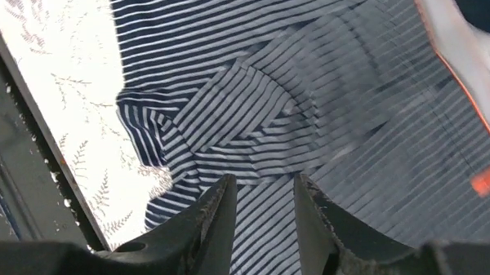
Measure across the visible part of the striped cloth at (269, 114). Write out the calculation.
True span ≈ 24.0 cm
Edges: (143, 162), (434, 53)
Span in the image = √((434 - 143)² + (162 - 53)²) = 311 px
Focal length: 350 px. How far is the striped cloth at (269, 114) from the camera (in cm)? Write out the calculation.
Depth = focal length · true span / span in the image = 350 · 24.0 / 311 = 27.0 cm
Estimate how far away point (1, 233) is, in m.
0.321
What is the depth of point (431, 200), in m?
0.258
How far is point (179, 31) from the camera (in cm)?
27.9
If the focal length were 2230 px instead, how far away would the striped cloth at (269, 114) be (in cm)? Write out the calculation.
Depth = focal length · true span / span in the image = 2230 · 24.0 / 311 = 172.1 cm
